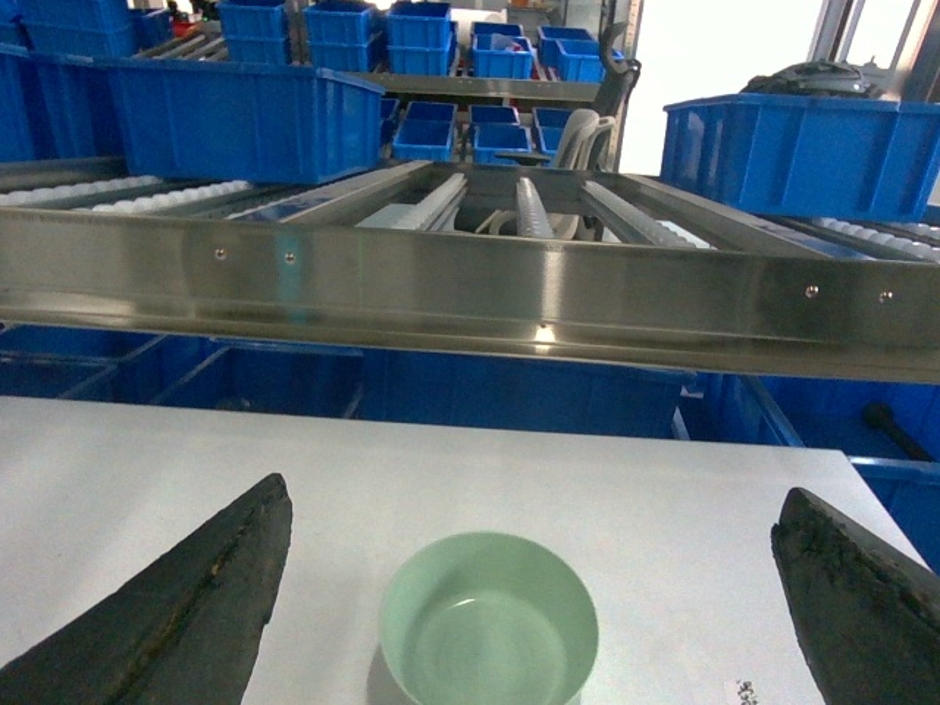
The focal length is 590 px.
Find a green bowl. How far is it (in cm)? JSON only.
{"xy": [488, 622], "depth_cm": 37.1}
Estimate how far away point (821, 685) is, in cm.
8.9
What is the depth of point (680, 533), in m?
0.442
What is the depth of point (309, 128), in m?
0.893
